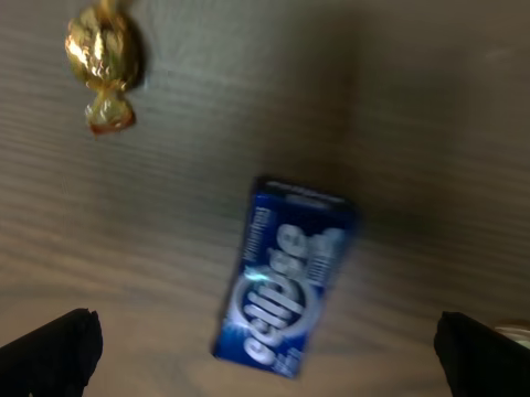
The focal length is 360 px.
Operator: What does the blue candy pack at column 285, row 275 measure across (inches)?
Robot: 1.4 in
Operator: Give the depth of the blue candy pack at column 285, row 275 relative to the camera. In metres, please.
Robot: 0.143 m
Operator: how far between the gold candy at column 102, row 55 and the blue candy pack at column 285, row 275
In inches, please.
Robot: 4.0 in
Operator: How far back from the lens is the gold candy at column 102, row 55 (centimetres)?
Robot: 11.7 cm
